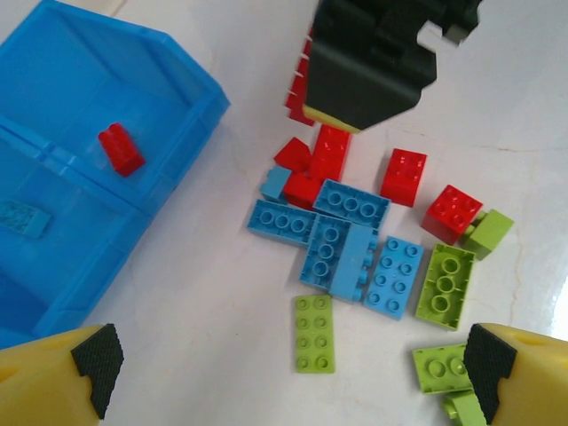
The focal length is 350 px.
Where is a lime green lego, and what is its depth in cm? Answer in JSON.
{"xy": [314, 319], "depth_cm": 30.1}
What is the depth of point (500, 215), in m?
0.276
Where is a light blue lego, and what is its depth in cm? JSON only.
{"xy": [391, 284], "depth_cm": 28.7}
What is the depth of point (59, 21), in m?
0.407
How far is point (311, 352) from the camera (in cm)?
29.1
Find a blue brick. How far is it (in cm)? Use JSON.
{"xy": [338, 200], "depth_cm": 32.8}
